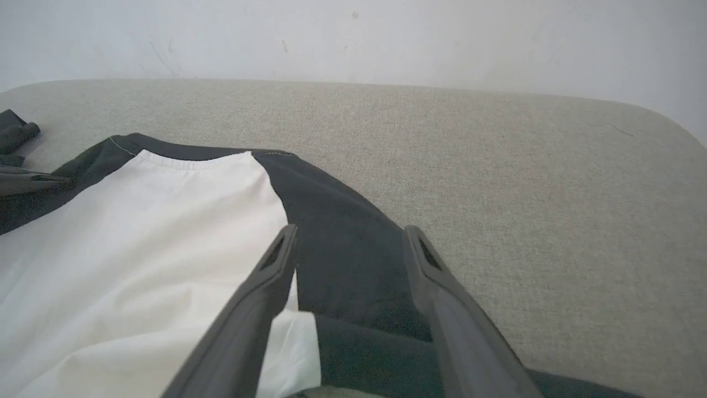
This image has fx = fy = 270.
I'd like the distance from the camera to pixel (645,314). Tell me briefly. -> The depth at pixel (645,314) is 15.7 cm.
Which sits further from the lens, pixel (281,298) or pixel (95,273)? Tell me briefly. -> For pixel (95,273) versus pixel (281,298), the deeper object is pixel (95,273).
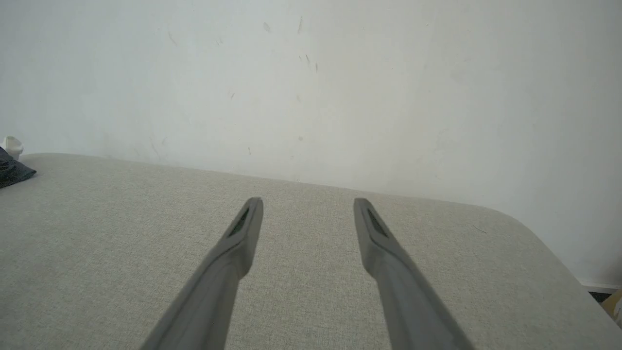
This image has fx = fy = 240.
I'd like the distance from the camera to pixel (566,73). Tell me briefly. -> The depth at pixel (566,73) is 38.9 cm.
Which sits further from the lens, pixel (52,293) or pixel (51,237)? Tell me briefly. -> For pixel (51,237) versus pixel (52,293), the deeper object is pixel (51,237).
